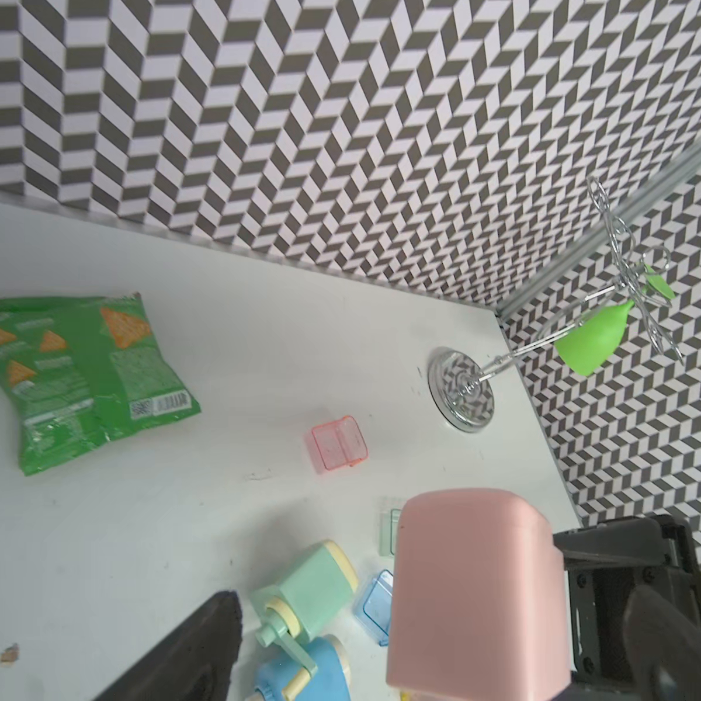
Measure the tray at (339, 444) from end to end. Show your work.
Actual size ≈ 7.9 cm
Endpoints: (309, 454), (362, 436)
Size in the image = √((362 − 309)² + (454 − 436)²) = 56 px
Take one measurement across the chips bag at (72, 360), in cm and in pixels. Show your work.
Actual size ≈ 14.0 cm
Endpoints: (49, 296), (104, 444)
Size in the image = √((104 − 49)² + (444 − 296)²) = 158 px
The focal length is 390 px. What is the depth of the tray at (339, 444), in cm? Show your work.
Depth = focal length × actual size / size in the image = 390 × 7.9 / 56 = 55.0 cm
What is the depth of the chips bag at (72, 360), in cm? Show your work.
Depth = focal length × actual size / size in the image = 390 × 14.0 / 158 = 34.6 cm
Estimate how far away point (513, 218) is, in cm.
71.0
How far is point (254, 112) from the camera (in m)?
0.413
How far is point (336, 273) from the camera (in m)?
0.673
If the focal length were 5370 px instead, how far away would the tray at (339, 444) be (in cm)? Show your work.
Depth = focal length × actual size / size in the image = 5370 × 7.9 / 56 = 757.6 cm
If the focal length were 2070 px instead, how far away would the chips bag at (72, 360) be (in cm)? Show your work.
Depth = focal length × actual size / size in the image = 2070 × 14.0 / 158 = 183.4 cm
